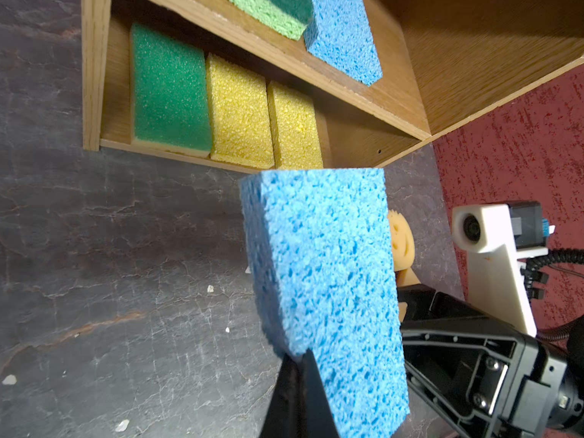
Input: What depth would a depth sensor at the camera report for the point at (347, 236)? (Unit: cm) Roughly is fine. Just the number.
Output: 10
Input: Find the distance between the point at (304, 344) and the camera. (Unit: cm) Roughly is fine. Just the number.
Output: 9
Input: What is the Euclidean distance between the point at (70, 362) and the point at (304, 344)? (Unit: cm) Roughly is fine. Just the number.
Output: 21
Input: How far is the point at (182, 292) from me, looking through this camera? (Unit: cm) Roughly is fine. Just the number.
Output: 25
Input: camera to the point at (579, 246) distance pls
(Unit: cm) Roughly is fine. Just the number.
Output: 54
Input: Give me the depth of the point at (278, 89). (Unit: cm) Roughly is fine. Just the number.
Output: 36
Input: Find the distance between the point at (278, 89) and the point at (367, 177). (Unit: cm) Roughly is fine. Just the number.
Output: 30
